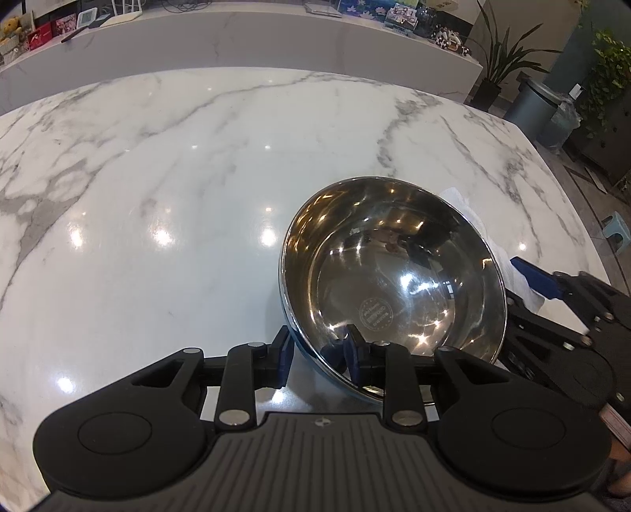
> Tell me which of the spot at (146, 312) and the spot at (349, 166) sits nearer to the lens.
The spot at (146, 312).
> What is the depth value of the spot at (481, 82)?
Around 1322 mm.
> Identify the one closer to the camera: the spot at (340, 60) or the spot at (464, 94).
The spot at (340, 60).
> Which sits further from the lens, the spot at (324, 387) or the spot at (538, 99)?
The spot at (538, 99).
> So how far is the spot at (481, 82) from the spot at (340, 60)?
Around 903 mm.
